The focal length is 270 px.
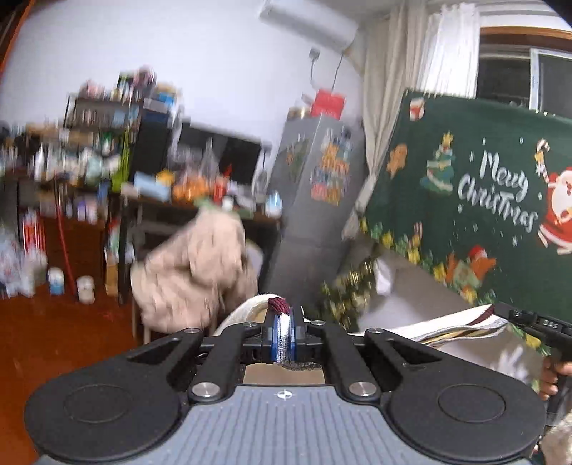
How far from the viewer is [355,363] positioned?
72 millimetres

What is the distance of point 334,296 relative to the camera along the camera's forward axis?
1591 millimetres

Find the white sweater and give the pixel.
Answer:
(446, 323)

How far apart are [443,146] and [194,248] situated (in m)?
1.21

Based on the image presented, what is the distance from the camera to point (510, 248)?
729 millimetres

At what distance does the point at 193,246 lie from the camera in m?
1.01

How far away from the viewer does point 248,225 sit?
5.137 ft

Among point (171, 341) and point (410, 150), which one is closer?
point (171, 341)

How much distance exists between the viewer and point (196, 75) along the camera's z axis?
1.50 m

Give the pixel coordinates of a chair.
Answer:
(255, 260)

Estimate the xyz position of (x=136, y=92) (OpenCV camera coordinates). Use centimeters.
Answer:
(-94.2, -98.4, 127.2)

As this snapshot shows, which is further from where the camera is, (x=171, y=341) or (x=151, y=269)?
(x=151, y=269)

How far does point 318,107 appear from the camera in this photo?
145.6 centimetres

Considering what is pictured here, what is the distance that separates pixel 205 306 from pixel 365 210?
1.01 m

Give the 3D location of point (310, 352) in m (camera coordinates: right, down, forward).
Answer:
(0.010, 0.041, 0.099)

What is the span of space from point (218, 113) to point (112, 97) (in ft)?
2.52

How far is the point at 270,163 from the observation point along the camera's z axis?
2002 millimetres

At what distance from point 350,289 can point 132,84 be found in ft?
6.25

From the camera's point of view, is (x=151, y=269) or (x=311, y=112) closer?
(x=151, y=269)
